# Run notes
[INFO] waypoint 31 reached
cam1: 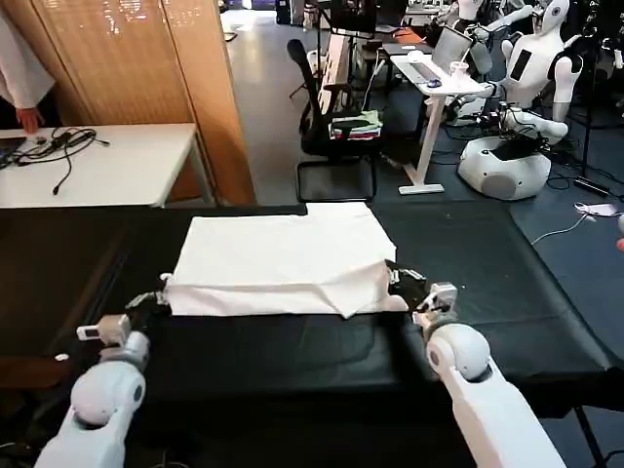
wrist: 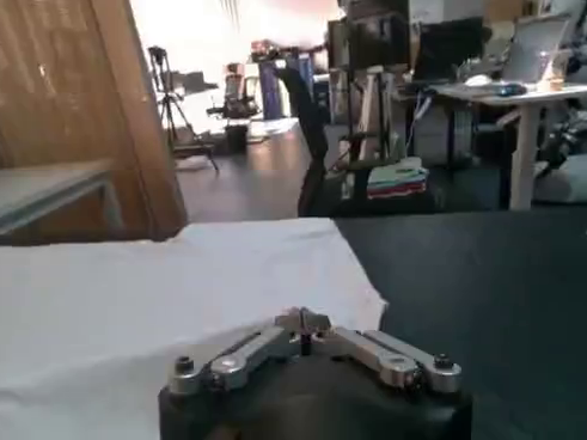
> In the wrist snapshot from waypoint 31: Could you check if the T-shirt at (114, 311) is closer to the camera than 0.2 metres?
No.
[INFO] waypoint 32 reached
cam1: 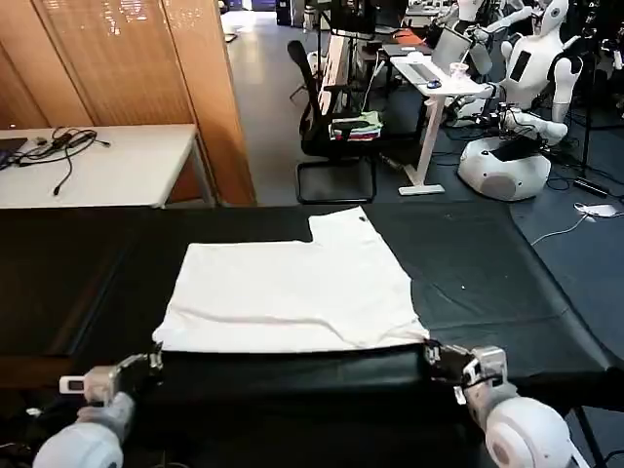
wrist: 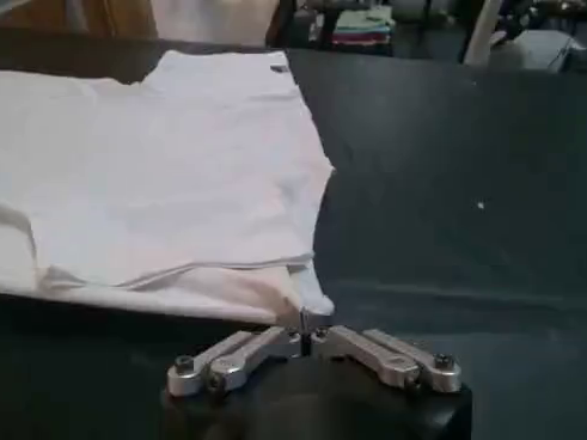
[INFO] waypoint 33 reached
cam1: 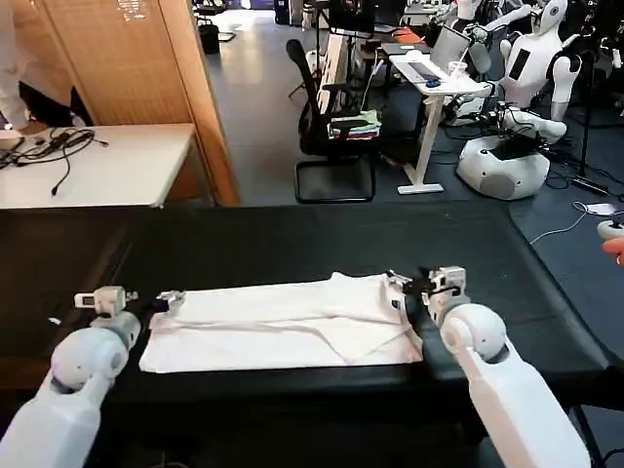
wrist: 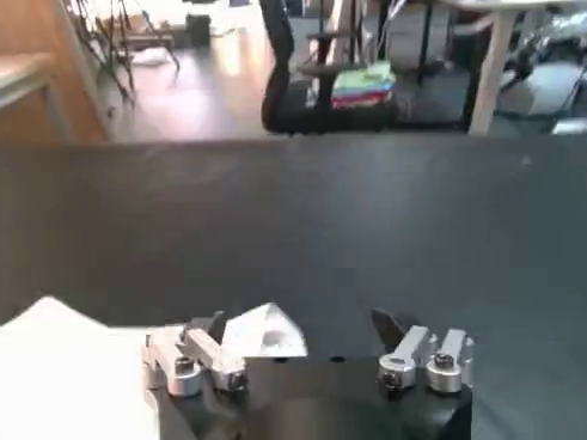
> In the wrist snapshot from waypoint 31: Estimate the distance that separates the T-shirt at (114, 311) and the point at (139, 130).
Roughly 1.129 metres.
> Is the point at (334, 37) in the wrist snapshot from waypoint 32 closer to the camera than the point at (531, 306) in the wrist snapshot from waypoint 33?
No.
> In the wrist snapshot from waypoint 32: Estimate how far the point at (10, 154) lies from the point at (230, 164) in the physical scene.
Roughly 0.200 metres.
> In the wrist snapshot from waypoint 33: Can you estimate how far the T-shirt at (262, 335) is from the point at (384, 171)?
Roughly 0.253 metres.
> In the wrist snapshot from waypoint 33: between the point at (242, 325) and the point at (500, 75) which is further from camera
The point at (500, 75).
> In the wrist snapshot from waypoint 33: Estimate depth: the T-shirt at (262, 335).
Roughly 0.253 metres.
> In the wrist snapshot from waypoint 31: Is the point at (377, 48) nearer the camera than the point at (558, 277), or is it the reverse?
The point at (558, 277).
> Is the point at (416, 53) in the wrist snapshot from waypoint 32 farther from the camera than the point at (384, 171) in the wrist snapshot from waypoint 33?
Yes.
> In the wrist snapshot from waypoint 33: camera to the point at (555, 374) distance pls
Roughly 0.227 metres.
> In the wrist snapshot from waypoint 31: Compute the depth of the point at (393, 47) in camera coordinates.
Roughly 1.984 metres.
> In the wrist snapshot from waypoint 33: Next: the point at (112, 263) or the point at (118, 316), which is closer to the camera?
The point at (118, 316).
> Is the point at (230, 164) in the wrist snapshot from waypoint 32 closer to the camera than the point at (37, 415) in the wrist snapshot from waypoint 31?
No.
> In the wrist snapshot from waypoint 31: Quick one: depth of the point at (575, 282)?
Roughly 0.321 metres.
